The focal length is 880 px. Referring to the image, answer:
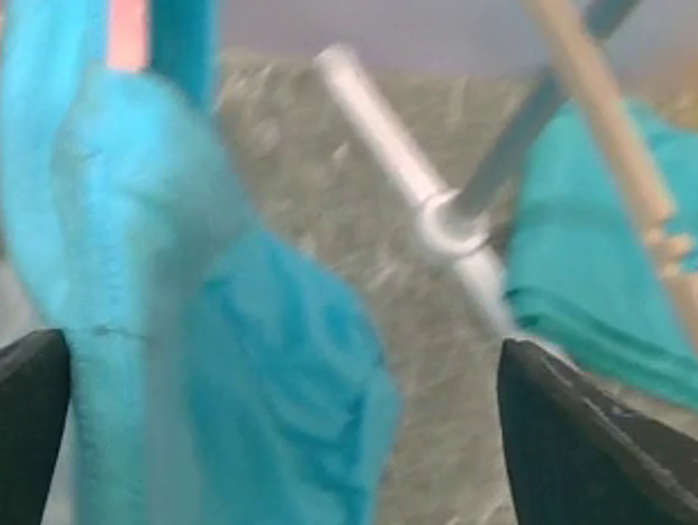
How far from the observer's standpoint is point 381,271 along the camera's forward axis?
2.273 ft

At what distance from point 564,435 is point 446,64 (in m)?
0.731

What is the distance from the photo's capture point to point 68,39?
160mm

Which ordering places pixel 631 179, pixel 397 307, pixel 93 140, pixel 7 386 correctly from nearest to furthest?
pixel 7 386, pixel 93 140, pixel 631 179, pixel 397 307

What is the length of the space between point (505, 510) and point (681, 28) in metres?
0.471

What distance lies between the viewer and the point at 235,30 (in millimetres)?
749

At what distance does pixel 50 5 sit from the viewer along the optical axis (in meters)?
0.162

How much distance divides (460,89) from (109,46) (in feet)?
2.227

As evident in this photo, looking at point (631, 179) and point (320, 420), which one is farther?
point (320, 420)

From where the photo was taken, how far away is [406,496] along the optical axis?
616 mm

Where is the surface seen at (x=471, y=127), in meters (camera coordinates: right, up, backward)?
(0.108, 0.120, -0.787)

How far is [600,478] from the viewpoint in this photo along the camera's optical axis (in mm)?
100

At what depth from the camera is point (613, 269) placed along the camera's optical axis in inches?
27.66

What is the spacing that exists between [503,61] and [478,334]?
0.907 feet

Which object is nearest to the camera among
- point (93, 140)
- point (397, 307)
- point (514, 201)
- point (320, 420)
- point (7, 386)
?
point (7, 386)

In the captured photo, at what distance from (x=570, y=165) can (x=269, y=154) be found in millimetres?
252

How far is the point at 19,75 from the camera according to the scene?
0.164m

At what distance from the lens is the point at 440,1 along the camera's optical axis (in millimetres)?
746

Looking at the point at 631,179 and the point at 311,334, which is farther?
the point at 311,334

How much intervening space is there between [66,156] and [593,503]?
0.101 meters

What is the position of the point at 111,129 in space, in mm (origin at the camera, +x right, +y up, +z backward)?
(-40, 22, -147)

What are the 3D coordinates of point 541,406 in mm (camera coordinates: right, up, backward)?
(27, -20, -125)

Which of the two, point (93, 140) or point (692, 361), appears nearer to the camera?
point (93, 140)
